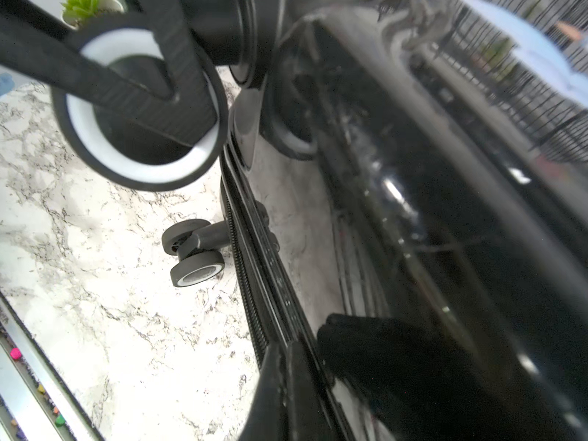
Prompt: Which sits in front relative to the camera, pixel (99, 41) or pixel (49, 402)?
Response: pixel (99, 41)

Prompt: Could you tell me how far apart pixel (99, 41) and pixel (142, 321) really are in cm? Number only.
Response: 29.4

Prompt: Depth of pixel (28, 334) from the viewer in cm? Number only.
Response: 25.9

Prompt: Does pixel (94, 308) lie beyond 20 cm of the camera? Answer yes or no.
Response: Yes

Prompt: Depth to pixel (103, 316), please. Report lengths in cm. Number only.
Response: 27.5

